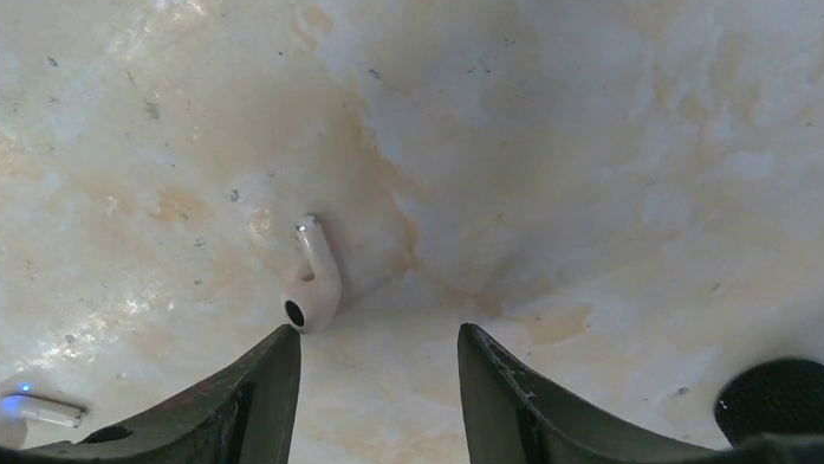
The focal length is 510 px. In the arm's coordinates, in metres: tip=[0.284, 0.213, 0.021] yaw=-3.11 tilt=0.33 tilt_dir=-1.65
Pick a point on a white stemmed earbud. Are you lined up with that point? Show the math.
White stemmed earbud: at (310, 297)
Spot straight below the gripper: (378, 320)
Error right in the image ~ -0.020 m
Error up in the image ~ 0.011 m
Image right, in the arm's axes = (cos(yaw), sin(yaw)) = (cos(-3.11), sin(-3.11)) = (-1.000, -0.032)
Image up, in the arm's axes = (-sin(yaw), cos(yaw)) = (0.032, -1.000)
Move = error right * image right + error up * image up = -0.020 * (-1.000, -0.032) + 0.011 * (0.032, -1.000) = (0.020, -0.010) m
Goal = tip + move = (0.284, 0.213) + (0.020, -0.010) = (0.304, 0.203) m
Distance to move = sqrt(0.020**2 + (-0.010)**2) = 0.022 m
Lined up (within 0.02 m)? 0.022 >= 0.02, so no
